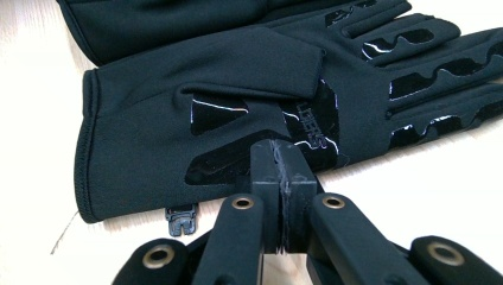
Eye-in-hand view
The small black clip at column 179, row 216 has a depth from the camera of 10.7 centimeters.
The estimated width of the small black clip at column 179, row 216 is 1.1 centimeters.
